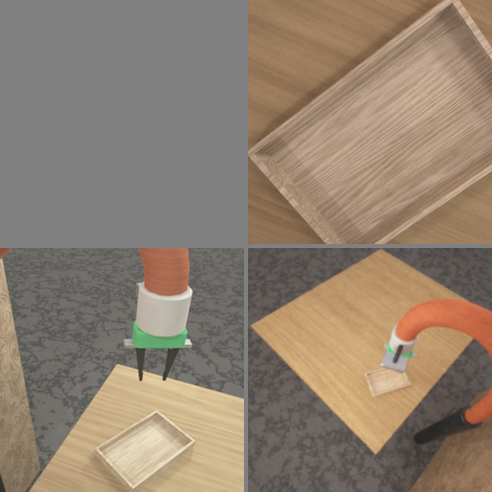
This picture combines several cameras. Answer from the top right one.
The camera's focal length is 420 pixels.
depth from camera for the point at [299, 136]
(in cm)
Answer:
I'd estimate 30.8 cm.
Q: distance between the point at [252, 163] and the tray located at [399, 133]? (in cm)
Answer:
Roughly 11.1 cm.
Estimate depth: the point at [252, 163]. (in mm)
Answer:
Close to 319 mm.
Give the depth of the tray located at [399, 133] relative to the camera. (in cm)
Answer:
That's 30.3 cm.
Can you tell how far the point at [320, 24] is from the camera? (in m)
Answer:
About 0.291 m from the camera.
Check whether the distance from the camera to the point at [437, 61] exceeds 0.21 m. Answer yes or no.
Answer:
yes
